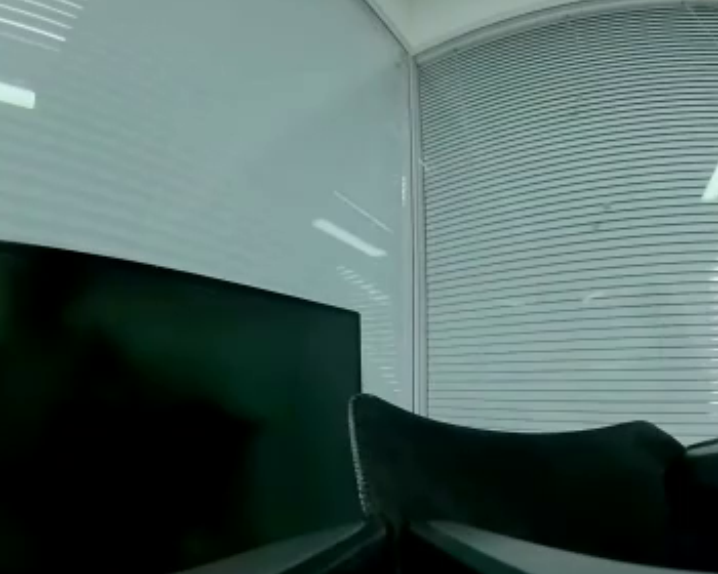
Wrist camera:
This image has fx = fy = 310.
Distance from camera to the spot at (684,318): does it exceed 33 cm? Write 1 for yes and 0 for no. 1
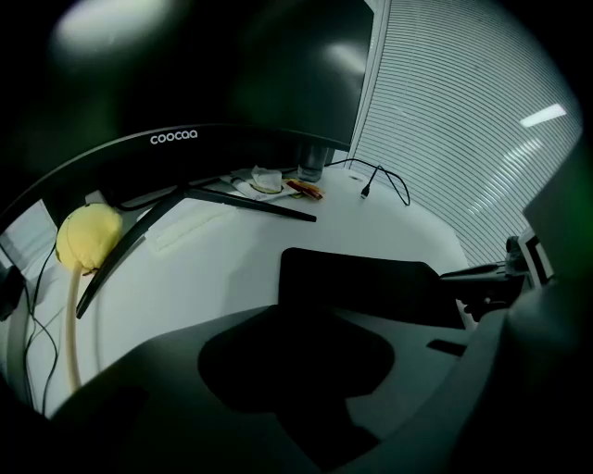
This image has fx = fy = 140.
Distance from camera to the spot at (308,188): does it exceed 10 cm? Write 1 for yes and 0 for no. 1
